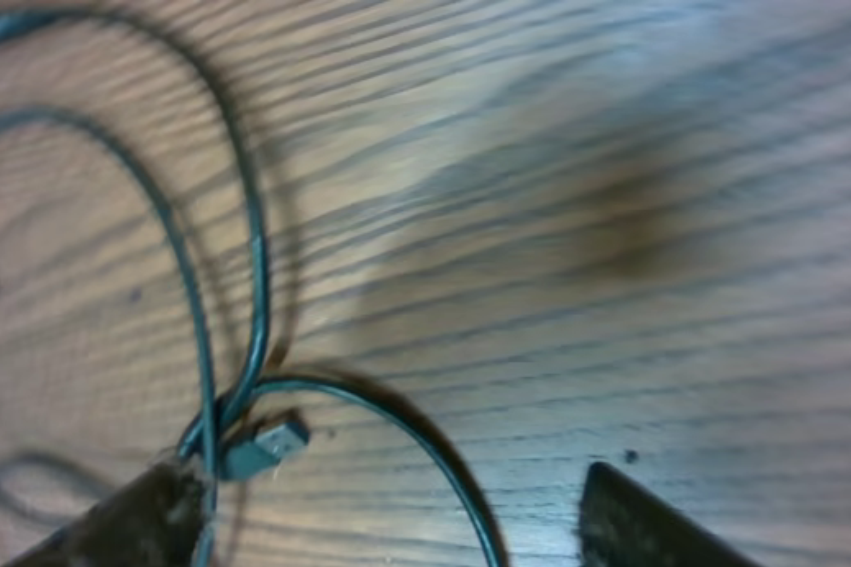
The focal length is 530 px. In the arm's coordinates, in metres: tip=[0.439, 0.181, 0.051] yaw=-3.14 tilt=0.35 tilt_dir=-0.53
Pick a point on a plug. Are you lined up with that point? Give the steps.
Plug: at (256, 451)
Going straight down, the gripper lands at: (462, 367)
Gap right in the image ~ -0.068 m
Gap up in the image ~ -0.039 m
Image right, in the arm's axes = (cos(yaw), sin(yaw)) = (cos(-3.14), sin(-3.14)) = (-1.000, -0.002)
Image up, in the arm's axes = (-sin(yaw), cos(yaw)) = (0.002, -1.000)
Move = gap right * image right + gap up * image up = -0.068 * (-1.000, -0.002) + (-0.039) * (0.002, -1.000) = (0.068, 0.039) m
Goal = tip + move = (0.439, 0.181) + (0.068, 0.039) = (0.507, 0.220) m
Length of the move = sqrt(0.068**2 + 0.039**2) = 0.078 m
Lined up (within 0.02 m)? 0.078 >= 0.02, so no
